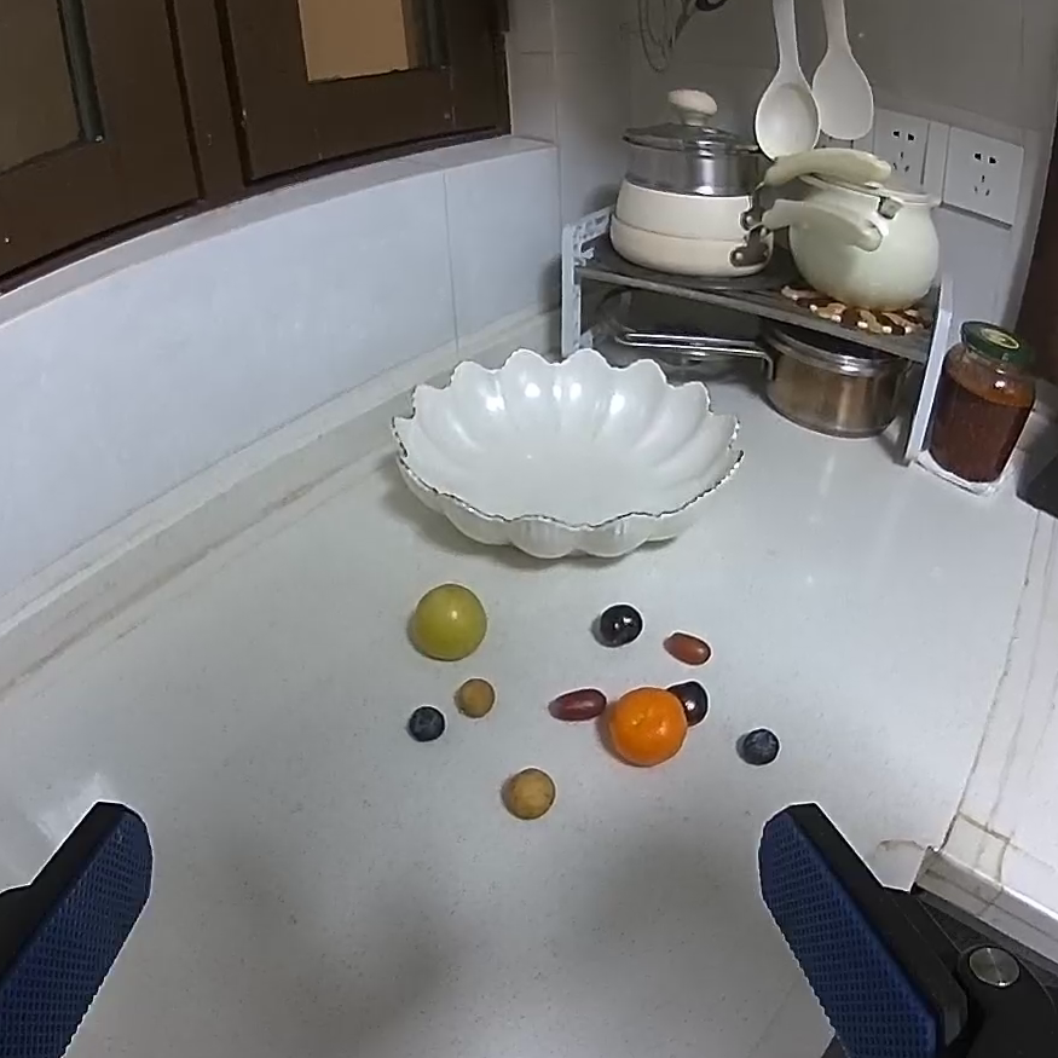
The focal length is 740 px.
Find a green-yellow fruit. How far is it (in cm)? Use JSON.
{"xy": [446, 624], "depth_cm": 47.0}
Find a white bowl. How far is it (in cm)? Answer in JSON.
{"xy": [587, 455], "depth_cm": 65.4}
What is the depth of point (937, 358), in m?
0.533
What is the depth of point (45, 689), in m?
0.491
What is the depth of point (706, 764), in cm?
41.2
